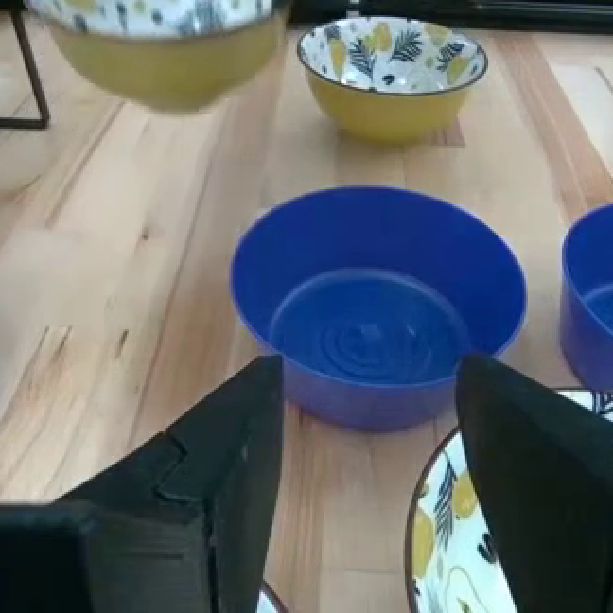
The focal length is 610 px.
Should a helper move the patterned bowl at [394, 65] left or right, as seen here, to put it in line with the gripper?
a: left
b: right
a
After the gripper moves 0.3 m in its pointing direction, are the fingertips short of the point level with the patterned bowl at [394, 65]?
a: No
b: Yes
b
